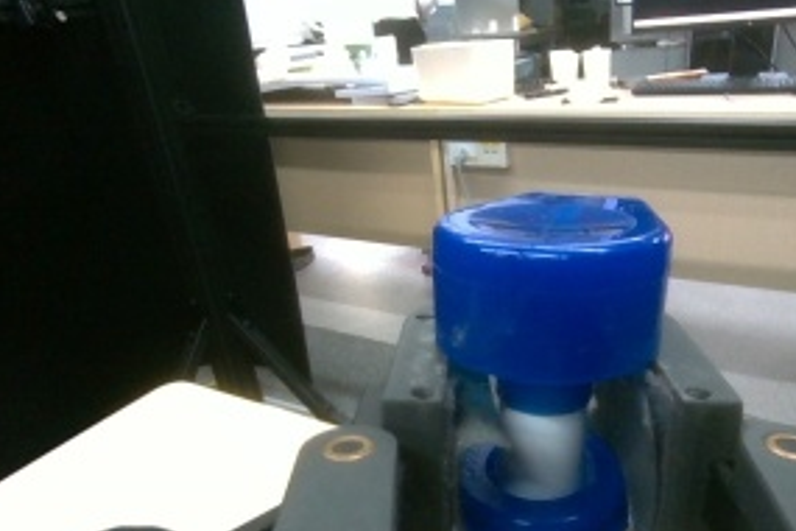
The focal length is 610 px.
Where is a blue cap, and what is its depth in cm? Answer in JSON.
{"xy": [548, 258], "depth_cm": 7.3}
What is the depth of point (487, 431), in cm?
8.6
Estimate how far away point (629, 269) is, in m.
0.075
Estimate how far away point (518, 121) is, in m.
1.046
